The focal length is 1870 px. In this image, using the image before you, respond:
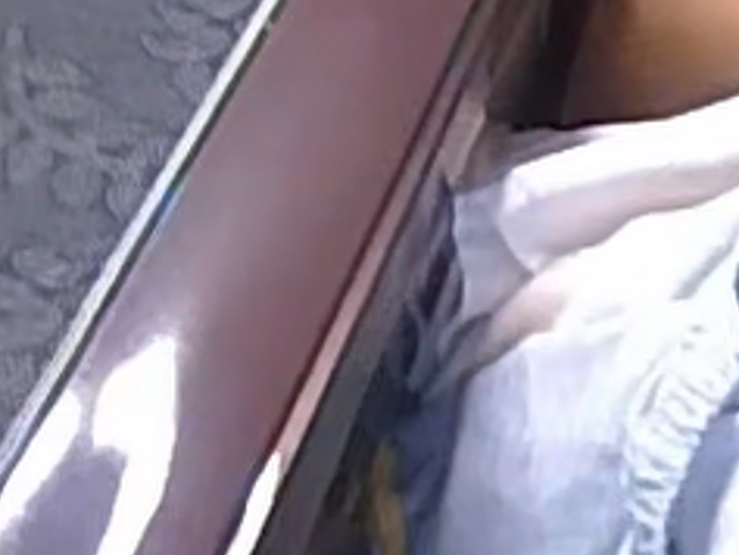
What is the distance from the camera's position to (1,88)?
756 millimetres

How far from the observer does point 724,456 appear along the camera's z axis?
0.68 metres

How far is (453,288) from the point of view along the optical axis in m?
0.86

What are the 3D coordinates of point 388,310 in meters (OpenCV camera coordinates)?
(0.008, 0.014, 0.787)

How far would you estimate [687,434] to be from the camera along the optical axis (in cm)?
67.6

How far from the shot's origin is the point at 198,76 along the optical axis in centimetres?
75.7

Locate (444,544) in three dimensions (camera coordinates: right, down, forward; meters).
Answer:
(0.030, 0.107, 0.753)

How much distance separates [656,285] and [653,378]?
61mm

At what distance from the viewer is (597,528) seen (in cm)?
71.9

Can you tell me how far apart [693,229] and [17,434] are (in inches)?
12.03

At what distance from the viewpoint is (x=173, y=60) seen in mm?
767

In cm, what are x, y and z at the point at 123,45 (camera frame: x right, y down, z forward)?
(-10.3, -9.7, 77.7)

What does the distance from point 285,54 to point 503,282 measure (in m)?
0.15

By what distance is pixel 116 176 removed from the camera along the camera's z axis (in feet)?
2.35

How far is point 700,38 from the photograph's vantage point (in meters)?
1.02
